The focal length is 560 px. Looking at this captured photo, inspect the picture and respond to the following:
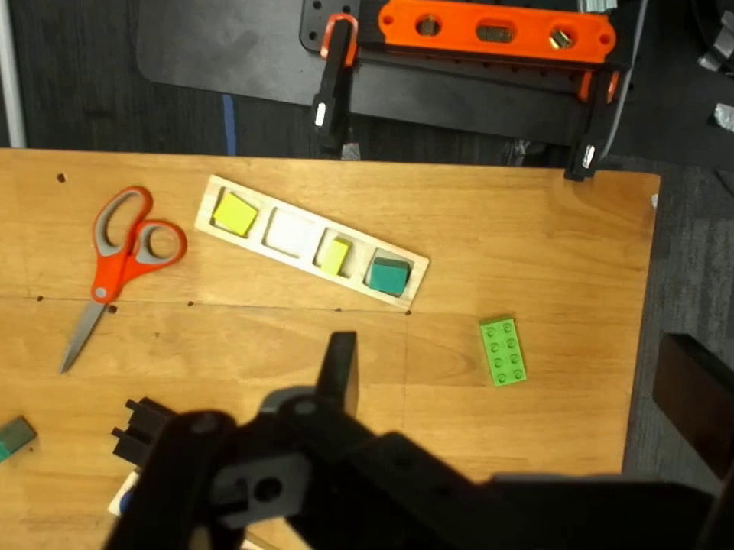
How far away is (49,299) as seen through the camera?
566mm

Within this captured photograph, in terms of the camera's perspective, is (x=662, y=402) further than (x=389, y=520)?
Yes

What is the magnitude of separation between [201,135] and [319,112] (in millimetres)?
976

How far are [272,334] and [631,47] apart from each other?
409mm

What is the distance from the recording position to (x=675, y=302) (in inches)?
54.87

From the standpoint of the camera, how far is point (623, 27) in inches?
17.46

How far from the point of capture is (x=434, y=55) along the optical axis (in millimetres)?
469

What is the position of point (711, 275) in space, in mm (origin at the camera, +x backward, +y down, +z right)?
(-1374, 1, 877)

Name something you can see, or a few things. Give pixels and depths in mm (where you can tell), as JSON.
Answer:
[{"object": "wooden tray", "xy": [304, 262], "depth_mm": 534}, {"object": "platform", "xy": [121, 492]}, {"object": "green brick", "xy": [502, 351], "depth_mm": 527}]

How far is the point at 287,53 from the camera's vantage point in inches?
19.71

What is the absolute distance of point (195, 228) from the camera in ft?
1.777

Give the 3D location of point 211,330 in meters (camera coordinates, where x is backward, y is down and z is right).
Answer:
(-0.563, 0.055, -0.152)

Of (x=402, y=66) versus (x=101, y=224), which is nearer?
(x=402, y=66)

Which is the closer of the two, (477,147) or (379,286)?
(379,286)

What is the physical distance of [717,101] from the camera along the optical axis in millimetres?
477

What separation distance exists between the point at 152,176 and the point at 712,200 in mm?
1328

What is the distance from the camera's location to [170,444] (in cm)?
10.4

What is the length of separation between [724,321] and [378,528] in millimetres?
1595
